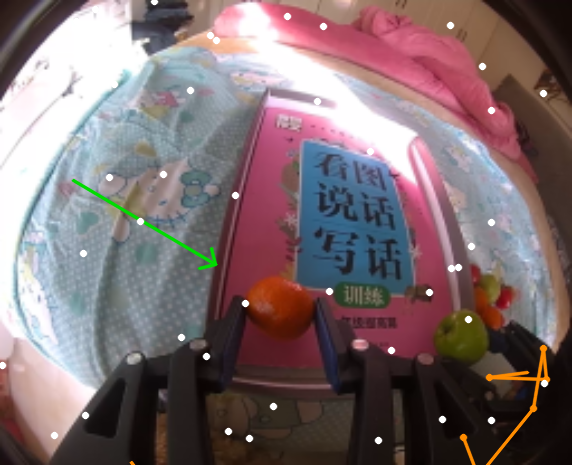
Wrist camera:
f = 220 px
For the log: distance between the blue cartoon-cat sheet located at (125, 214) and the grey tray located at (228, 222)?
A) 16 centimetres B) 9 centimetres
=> B
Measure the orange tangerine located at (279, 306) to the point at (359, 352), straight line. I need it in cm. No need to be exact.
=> 5 centimetres
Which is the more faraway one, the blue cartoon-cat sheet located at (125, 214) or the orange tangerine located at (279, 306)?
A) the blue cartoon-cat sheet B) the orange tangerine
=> A
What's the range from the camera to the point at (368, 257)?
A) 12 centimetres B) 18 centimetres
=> B
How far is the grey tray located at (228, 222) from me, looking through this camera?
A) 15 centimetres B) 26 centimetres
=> A
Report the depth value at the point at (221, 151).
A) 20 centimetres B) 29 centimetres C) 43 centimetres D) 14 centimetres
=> A
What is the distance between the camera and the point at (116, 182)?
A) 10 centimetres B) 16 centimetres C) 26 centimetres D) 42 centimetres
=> B
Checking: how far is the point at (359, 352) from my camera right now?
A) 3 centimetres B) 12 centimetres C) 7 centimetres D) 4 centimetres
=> C
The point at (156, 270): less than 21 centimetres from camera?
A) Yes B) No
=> A
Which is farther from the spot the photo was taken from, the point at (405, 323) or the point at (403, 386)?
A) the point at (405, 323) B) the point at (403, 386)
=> A
